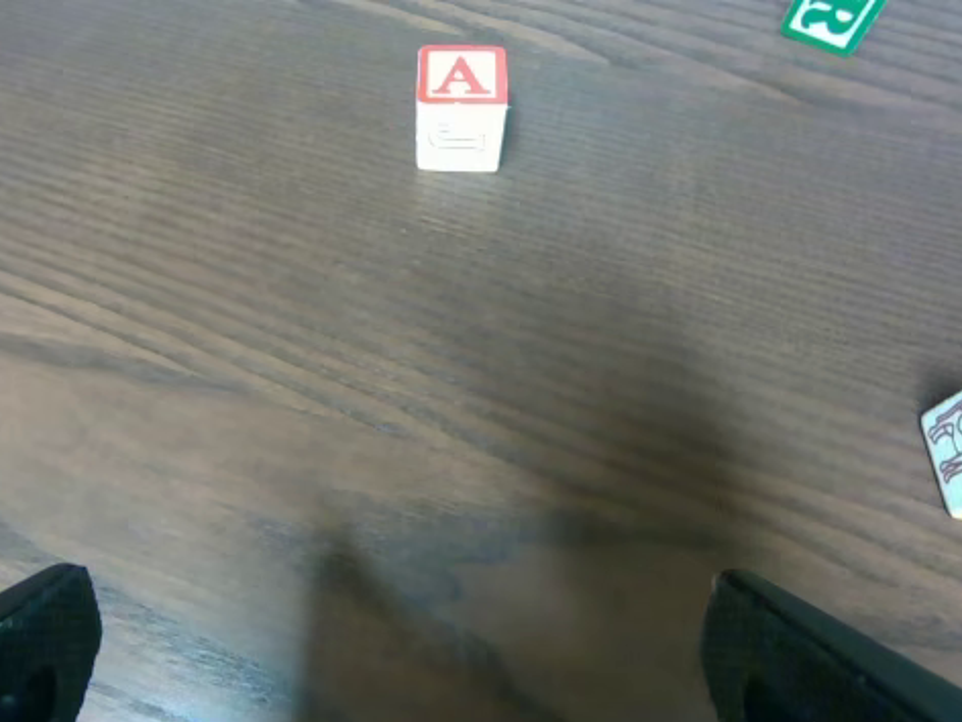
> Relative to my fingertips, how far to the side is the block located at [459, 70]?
Right by 0.023 metres.
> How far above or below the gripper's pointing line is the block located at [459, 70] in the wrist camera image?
Up by 0.064 metres.
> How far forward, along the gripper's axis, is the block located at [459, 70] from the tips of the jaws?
0.173 metres.
